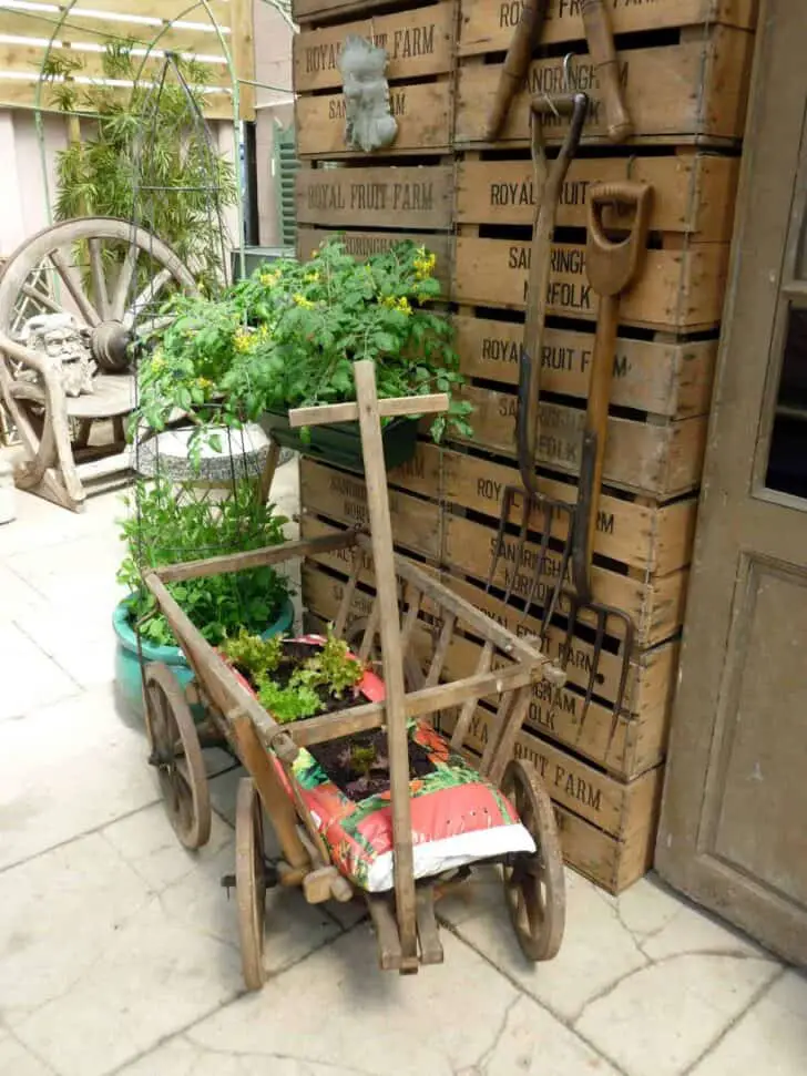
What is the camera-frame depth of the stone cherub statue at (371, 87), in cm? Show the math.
Opposite edges: (358, 36), (369, 152)
Actual size across the line of sight ~ 32.1 cm
Apparent size = sqrt((369 - 358)**2 + (152 - 36)**2) = 117 px
Focal length ~ 930 px
Depth = focal length * actual size / apparent size = 930 * 32.1 / 117 = 255.2 cm
